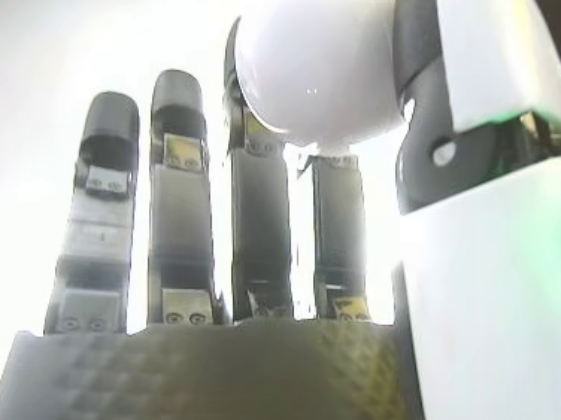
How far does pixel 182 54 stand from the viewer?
0.37 m

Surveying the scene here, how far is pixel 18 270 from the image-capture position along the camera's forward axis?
1.202ft

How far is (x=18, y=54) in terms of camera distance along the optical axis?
0.34 m

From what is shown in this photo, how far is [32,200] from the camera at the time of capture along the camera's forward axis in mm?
360

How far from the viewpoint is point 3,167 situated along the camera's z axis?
351mm

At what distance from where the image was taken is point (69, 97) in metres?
0.35

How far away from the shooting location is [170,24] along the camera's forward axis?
363mm

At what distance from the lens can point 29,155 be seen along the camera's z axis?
354 mm
